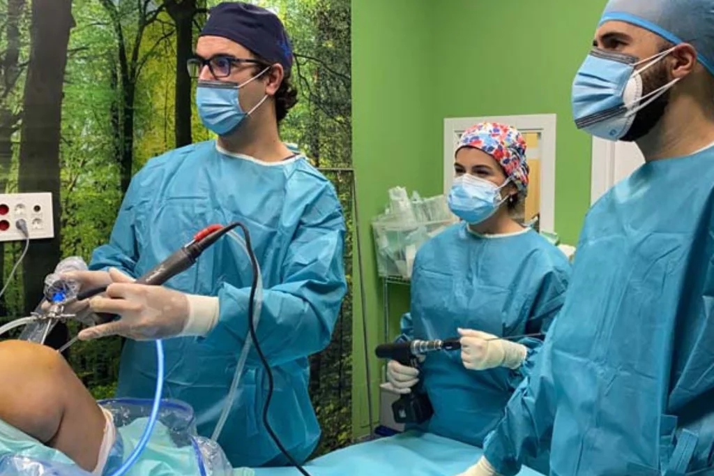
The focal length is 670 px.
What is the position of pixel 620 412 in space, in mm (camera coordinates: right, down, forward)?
(428, 284, 1093)

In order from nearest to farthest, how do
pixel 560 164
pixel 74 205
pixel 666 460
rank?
pixel 666 460 → pixel 74 205 → pixel 560 164

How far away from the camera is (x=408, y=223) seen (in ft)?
9.48

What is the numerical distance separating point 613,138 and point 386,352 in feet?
3.55

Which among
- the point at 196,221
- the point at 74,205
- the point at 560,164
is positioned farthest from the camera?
the point at 560,164

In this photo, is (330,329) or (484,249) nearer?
(330,329)

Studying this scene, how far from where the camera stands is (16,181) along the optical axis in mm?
1826

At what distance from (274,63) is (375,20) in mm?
1469

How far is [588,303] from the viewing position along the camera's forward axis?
121 cm

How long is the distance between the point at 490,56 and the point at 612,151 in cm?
74

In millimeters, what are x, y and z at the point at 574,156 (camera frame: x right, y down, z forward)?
(876, -328, 2711)

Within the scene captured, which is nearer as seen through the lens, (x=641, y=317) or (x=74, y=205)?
(x=641, y=317)

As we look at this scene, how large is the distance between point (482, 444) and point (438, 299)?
0.44 m

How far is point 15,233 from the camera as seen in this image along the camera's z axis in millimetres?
1822

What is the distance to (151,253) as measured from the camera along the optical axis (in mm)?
1533

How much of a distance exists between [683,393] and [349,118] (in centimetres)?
199

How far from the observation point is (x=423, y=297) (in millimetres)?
2115

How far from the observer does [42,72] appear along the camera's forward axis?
186cm

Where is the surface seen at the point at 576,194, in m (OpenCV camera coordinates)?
(0.89, -0.18, 2.72)

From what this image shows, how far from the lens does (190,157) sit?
1.66 meters

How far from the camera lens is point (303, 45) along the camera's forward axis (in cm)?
259

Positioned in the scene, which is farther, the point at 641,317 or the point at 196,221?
the point at 196,221

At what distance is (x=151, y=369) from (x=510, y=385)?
0.98 metres
